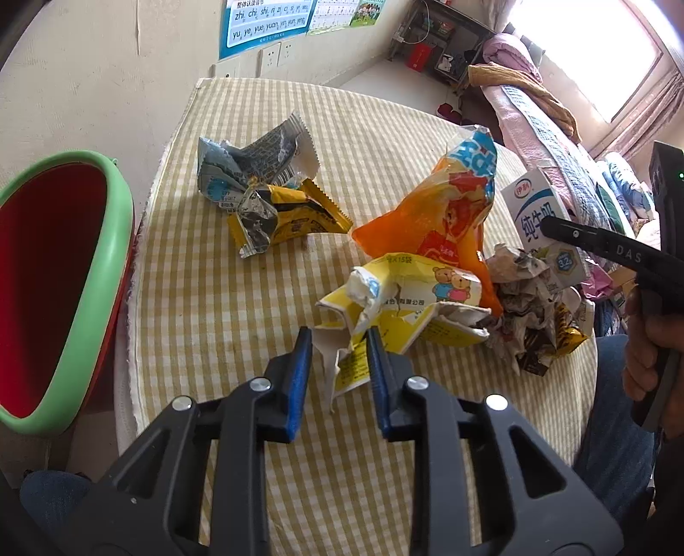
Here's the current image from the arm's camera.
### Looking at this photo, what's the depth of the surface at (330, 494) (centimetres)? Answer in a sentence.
I'd say 11.5 cm.

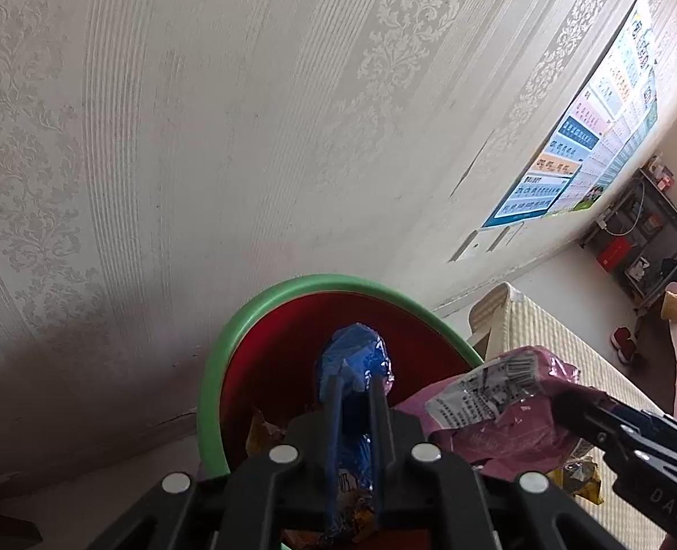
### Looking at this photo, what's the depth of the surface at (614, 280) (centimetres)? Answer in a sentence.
I'd say 195.4 cm.

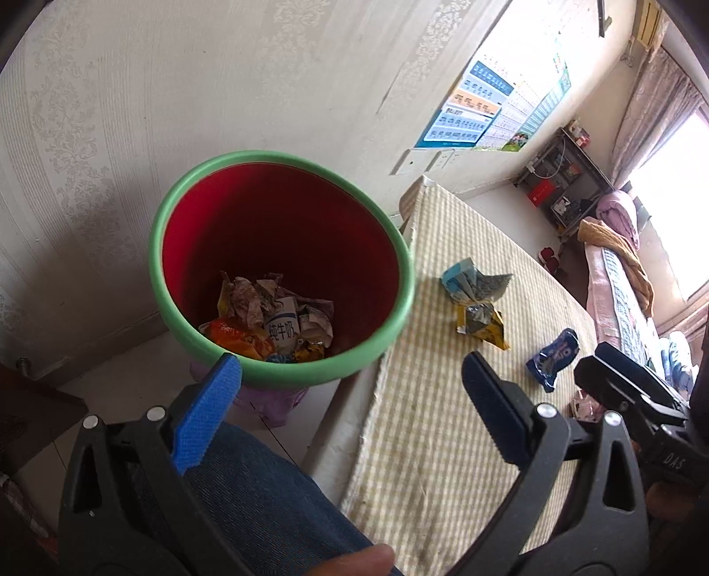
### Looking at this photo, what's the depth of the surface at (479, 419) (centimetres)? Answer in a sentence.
I'd say 23.8 cm.

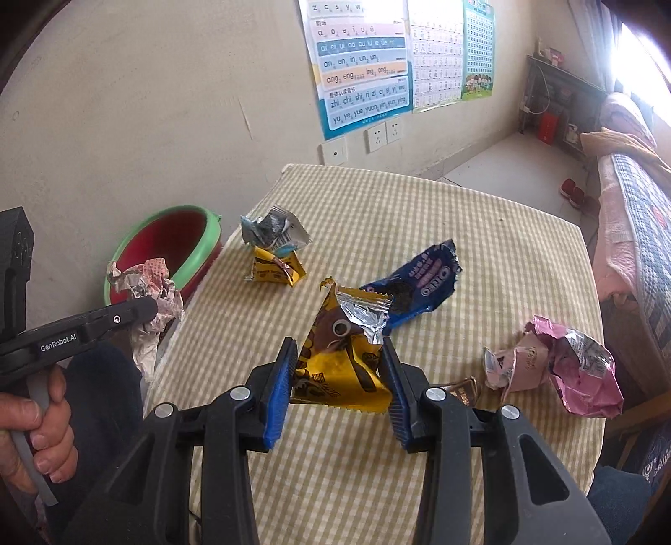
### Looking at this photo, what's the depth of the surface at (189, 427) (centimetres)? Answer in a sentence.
I'd say 6.2 cm.

